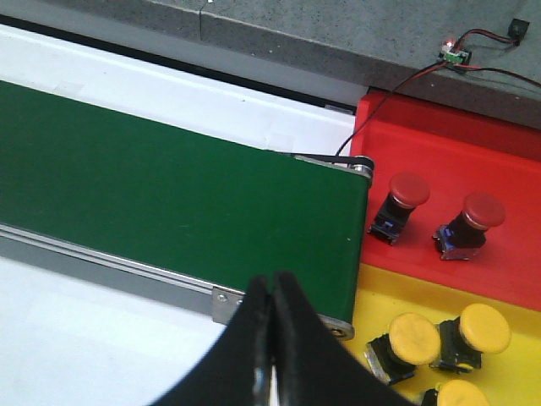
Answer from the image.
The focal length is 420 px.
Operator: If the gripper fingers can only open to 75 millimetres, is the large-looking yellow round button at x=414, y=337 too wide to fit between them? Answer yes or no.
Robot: no
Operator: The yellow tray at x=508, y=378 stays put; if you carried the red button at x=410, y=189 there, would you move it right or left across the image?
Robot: right
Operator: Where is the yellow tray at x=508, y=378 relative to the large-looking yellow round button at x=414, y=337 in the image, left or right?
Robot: right
